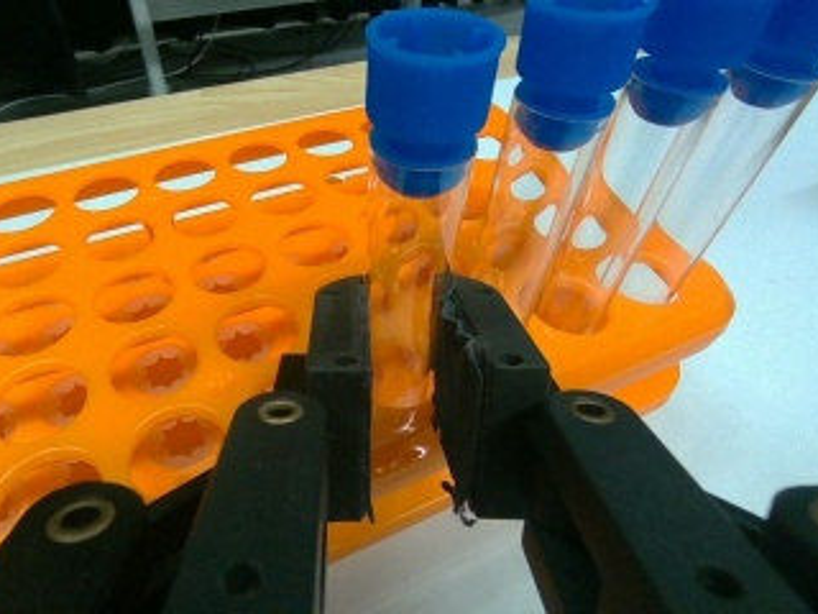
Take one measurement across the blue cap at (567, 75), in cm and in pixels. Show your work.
True size ≈ 1.4 cm
Endpoints: (520, 75), (627, 75)
Size in pixels = 627 - 520 = 107 px
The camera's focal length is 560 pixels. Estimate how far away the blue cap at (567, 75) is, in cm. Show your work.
Distance = focal length · true size / size in pixels = 560 · 1.4 / 107 = 7.3 cm
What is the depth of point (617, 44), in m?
0.070
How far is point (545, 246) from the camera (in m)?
0.085
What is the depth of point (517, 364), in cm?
7.3
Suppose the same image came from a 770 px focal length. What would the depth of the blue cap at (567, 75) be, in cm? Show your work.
Distance = focal length · true size / size in pixels = 770 · 1.4 / 107 = 10.1 cm
